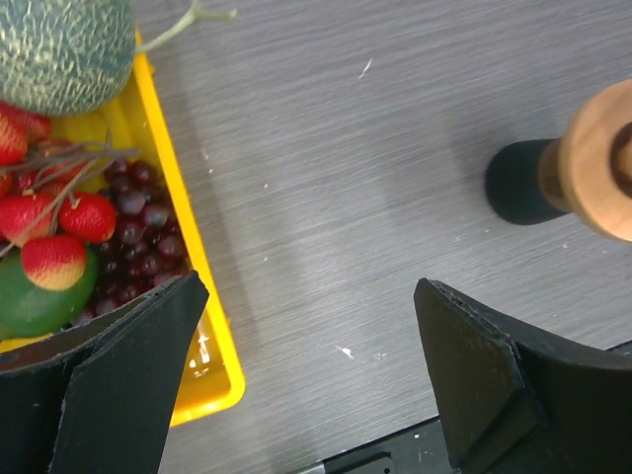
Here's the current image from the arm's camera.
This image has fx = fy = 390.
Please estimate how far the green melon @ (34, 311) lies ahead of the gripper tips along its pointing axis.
0.058 metres.
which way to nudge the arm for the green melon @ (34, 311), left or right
Left.
